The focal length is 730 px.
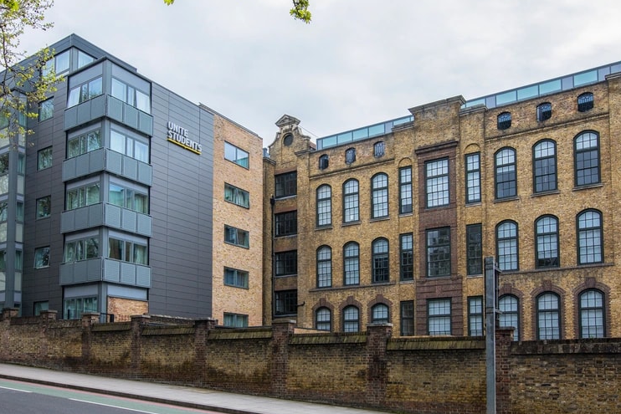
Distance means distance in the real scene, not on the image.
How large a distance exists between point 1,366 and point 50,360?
182 cm

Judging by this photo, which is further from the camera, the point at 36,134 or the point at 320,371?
the point at 36,134

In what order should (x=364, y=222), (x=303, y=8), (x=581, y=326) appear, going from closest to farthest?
(x=303, y=8) → (x=581, y=326) → (x=364, y=222)

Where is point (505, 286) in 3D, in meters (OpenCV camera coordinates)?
(9.62, 3.90, 36.18)

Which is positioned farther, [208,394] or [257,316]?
[257,316]

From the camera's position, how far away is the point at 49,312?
94.0 feet

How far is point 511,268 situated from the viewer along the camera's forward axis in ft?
119

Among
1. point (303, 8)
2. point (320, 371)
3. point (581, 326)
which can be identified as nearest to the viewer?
point (303, 8)

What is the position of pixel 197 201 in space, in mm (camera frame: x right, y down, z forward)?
(-6084, -275, 39070)

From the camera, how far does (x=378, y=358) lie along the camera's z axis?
20.5 meters

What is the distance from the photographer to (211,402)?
801 inches

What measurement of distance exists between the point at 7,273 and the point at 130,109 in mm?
10178

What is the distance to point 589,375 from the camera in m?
17.3

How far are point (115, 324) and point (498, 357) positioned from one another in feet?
47.5

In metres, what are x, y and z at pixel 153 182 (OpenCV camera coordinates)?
(-7.85, -1.22, 36.08)

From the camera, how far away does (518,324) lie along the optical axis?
1397 inches

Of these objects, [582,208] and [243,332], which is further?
[582,208]

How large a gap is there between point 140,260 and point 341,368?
16745 millimetres

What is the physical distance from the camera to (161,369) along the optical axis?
25.1 meters

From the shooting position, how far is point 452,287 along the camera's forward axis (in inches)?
1481

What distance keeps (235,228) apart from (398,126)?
36.1 ft

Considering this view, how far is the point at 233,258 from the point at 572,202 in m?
18.4

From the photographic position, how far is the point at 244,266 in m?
42.4
